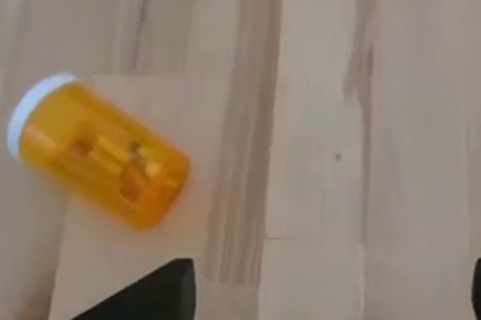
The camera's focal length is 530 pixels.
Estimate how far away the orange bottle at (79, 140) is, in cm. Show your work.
Actual span ≈ 8.5 cm
Endpoints: (21, 101), (174, 203)
Apparent span = √((174 - 21)² + (203 - 101)²) = 184 px
Distance from the camera = focal length · actual span / apparent span = 530 · 8.5 / 184 = 24.5 cm
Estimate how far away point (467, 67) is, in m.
0.260
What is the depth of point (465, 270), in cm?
23.5
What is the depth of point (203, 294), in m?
0.235
